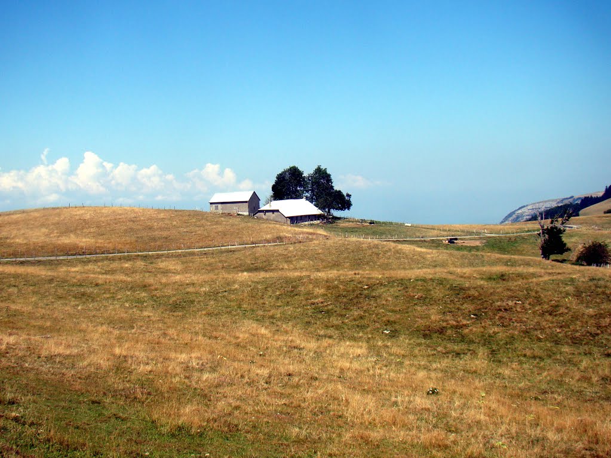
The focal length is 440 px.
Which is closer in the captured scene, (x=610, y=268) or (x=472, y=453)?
(x=472, y=453)

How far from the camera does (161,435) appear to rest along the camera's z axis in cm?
1197

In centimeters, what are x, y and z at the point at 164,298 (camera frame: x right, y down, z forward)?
(-1216, 605, 3776)

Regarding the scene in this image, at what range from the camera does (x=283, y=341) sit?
2558 cm

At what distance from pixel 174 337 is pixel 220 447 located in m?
14.7

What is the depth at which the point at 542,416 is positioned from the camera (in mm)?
14546

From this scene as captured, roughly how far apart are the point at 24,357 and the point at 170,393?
23.2 feet

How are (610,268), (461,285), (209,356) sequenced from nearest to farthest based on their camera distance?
(209,356)
(461,285)
(610,268)

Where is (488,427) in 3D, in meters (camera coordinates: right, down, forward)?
(5.71, 6.18, 13.61)

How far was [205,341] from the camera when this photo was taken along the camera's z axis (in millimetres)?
24423

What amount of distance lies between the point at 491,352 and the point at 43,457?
21427 millimetres

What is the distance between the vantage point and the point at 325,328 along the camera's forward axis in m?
29.4

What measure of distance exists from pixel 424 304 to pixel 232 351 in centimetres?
1525

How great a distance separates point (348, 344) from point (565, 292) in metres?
16.3

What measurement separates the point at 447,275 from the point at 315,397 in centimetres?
2489

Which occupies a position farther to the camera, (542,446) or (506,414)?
(506,414)

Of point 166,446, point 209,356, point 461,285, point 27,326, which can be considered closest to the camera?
point 166,446

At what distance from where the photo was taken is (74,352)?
19521 mm

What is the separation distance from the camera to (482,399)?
54.7 ft

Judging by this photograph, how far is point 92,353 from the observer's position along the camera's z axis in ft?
65.1

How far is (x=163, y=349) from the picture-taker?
22.2 m

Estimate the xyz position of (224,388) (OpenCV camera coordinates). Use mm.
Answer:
(-3054, 6049, 16578)

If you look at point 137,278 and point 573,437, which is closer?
point 573,437
